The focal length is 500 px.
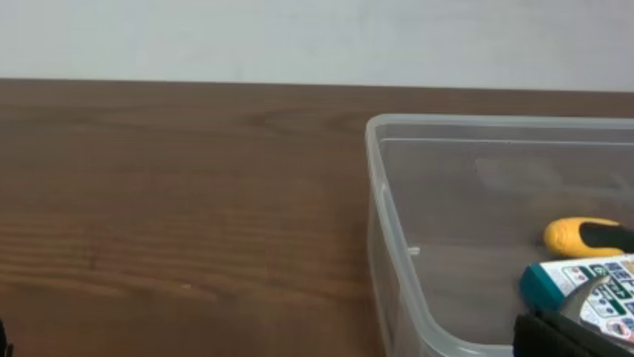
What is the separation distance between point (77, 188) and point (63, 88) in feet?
0.754

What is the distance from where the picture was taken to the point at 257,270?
0.355m

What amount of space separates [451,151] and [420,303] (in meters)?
0.166

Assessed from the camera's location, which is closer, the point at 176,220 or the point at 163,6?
the point at 176,220

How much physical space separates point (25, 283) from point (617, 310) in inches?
14.67

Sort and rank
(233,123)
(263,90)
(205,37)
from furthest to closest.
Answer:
(263,90) > (205,37) > (233,123)

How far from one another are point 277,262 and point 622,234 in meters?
0.239

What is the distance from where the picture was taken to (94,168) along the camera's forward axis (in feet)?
1.458

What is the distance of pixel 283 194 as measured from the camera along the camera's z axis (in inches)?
16.97

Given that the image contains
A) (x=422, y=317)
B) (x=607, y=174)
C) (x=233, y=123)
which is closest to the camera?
(x=422, y=317)

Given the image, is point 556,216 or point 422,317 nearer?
point 422,317

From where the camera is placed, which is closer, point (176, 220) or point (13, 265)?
point (13, 265)

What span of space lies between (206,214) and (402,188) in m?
0.156

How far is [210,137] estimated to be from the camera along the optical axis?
50.4 centimetres

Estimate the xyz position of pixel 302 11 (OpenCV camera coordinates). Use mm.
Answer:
(-17, -188, 554)

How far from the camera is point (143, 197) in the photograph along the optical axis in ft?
1.353

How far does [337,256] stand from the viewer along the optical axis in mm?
374

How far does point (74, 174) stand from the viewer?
1.419 ft

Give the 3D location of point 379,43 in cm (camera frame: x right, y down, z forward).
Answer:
(7.0, -15.5, 57.9)

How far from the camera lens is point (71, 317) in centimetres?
30.5

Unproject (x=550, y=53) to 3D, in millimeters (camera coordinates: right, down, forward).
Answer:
(266, -145, 593)

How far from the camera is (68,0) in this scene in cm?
54.6

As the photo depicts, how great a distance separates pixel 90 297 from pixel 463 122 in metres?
0.273
